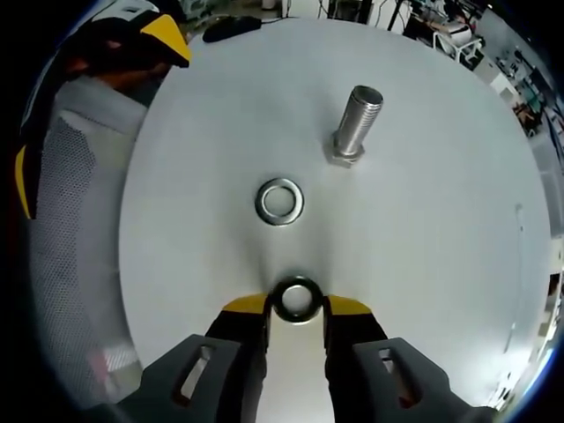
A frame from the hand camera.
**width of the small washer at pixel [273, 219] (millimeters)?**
35 millimeters

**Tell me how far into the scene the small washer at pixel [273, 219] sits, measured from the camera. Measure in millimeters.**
131 millimeters

